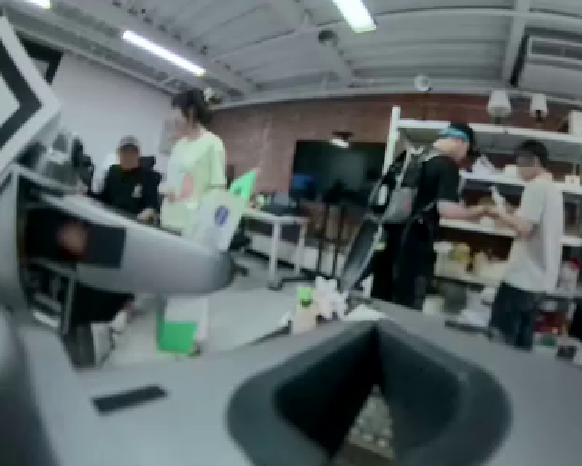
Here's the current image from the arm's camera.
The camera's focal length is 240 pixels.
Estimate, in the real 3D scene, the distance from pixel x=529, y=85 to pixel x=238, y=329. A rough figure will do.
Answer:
About 353 centimeters apart.
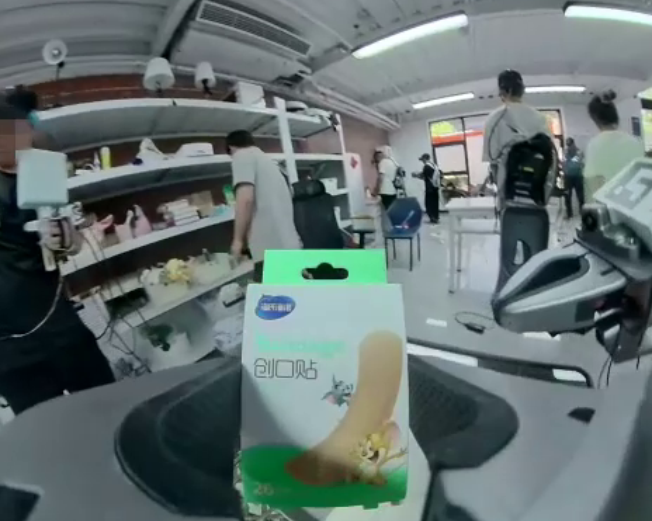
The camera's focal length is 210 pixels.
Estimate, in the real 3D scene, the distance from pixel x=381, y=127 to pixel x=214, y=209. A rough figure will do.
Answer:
About 513 centimeters apart.
